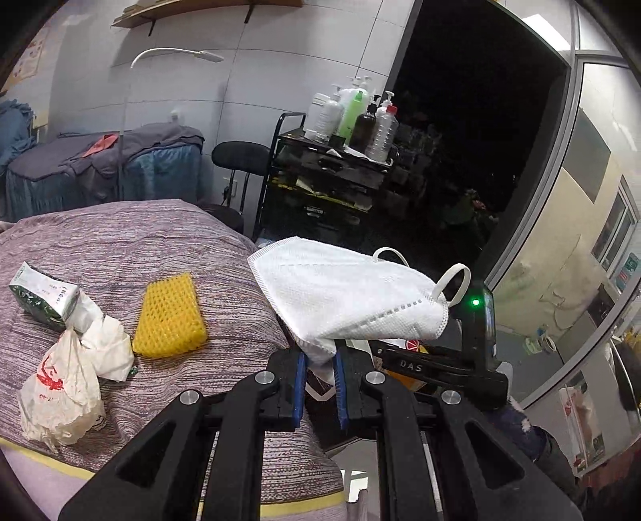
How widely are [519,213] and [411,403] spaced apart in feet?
5.04

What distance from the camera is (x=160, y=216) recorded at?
0.33 metres

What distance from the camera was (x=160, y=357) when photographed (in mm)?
203

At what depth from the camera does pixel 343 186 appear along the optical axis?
2.233ft

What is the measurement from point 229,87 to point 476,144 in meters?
2.79

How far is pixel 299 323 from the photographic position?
98 mm

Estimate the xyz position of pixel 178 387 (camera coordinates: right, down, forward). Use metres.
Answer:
(-0.126, 0.104, 0.171)

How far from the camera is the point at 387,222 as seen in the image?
9.000 feet

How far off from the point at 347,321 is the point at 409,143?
2.87m

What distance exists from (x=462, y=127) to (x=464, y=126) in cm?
4.0

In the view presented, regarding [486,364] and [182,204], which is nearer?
[486,364]

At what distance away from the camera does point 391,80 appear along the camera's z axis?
82.6 cm

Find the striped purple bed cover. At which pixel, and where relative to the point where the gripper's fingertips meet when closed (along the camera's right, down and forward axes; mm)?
[168, 245], offset (-208, -67, 158)

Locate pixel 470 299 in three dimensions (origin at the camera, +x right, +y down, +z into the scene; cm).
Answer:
(13.3, 2.7, 19.1)

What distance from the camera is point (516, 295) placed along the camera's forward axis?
130.2 centimetres

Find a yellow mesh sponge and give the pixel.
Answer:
[170,317]

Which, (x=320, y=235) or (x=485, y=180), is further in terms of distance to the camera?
(x=485, y=180)

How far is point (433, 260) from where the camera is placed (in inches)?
90.85

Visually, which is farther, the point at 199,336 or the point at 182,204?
the point at 182,204

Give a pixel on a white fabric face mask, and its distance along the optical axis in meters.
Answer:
(341, 293), 0.106 meters

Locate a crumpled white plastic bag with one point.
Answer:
(60, 397)
